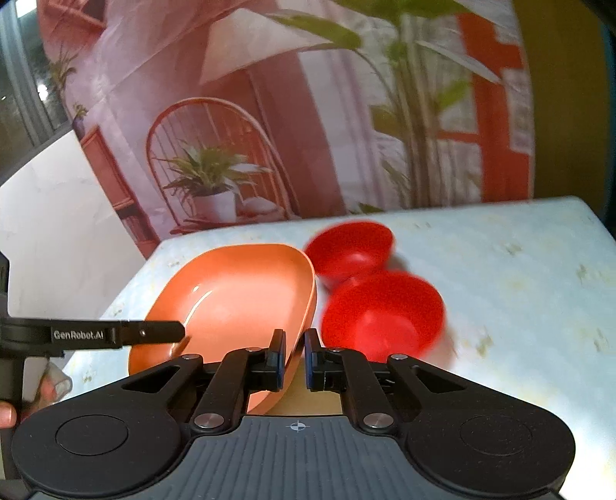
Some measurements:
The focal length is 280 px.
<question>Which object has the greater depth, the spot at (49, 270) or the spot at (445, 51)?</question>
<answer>spot at (49, 270)</answer>
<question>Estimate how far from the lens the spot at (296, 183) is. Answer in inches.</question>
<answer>23.7</answer>
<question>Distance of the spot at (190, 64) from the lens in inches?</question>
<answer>18.4</answer>
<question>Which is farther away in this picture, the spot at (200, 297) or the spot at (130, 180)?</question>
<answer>spot at (130, 180)</answer>
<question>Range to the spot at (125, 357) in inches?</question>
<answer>15.5</answer>
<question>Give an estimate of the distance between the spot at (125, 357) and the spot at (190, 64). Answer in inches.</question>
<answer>23.0</answer>
